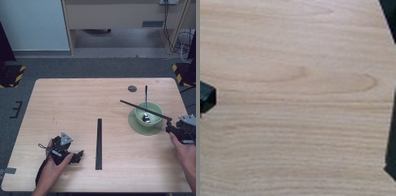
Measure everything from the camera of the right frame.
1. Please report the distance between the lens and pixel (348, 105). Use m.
0.218 m
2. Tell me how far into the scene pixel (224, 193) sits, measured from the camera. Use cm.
16.7 cm
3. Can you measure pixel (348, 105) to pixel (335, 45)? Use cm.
4.7 cm
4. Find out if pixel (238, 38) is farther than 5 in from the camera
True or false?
true
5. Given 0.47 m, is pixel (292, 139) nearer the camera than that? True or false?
true
